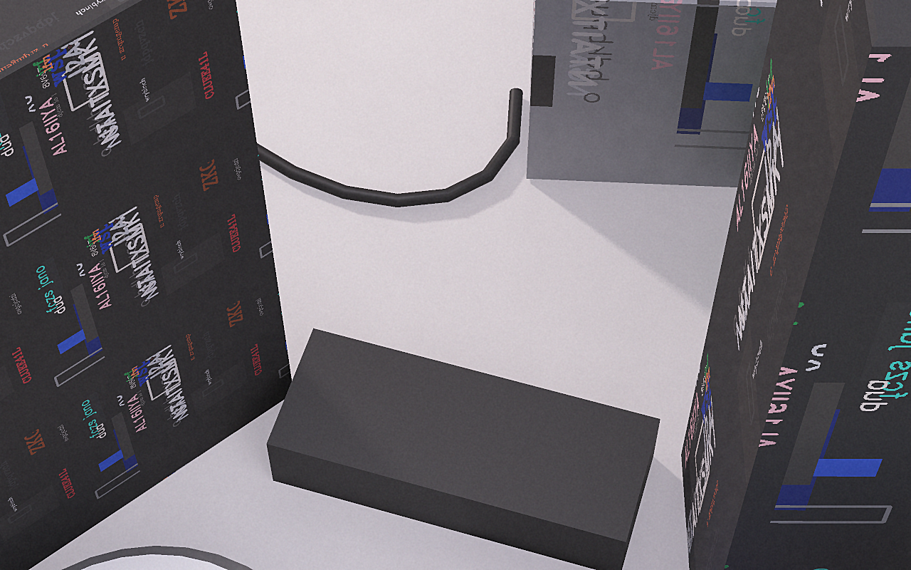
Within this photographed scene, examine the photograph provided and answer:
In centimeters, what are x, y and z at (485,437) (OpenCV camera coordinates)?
(0.7, 3.7, 45.5)

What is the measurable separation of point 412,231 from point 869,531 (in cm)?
17.5

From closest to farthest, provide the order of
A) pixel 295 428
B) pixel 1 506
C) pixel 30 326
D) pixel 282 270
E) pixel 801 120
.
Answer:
pixel 801 120
pixel 30 326
pixel 1 506
pixel 295 428
pixel 282 270

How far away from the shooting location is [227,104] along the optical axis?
37.8 centimetres

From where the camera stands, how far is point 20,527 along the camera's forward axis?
440mm

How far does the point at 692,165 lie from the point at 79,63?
0.217 metres

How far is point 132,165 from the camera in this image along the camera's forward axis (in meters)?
0.372

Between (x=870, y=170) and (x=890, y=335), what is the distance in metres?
0.048

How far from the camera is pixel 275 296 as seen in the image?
444 millimetres

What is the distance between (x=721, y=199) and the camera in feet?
1.698

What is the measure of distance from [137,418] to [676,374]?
0.460 feet

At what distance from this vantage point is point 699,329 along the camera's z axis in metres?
0.494

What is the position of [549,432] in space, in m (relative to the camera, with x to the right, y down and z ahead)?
(0.023, 0.036, 0.456)

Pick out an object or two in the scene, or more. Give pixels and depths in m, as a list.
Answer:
- block (464,450): 0.453 m

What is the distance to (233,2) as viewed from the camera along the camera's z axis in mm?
357

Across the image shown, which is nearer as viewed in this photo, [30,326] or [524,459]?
[30,326]

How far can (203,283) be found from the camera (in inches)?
16.49
